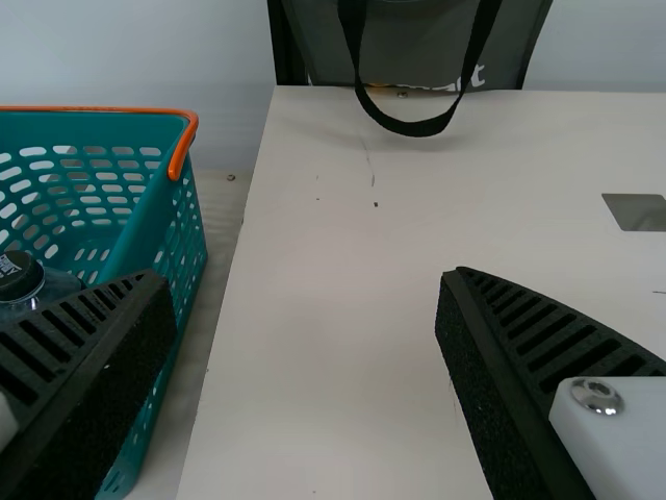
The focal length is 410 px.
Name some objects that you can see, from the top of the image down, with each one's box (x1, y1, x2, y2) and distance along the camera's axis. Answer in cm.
1. dark gray tote bag: [283, 0, 550, 136]; 41.4 cm
2. teal plastic basket: [0, 108, 207, 500]; 51.6 cm
3. clear plastic bottle: [0, 251, 85, 323]; 32.0 cm

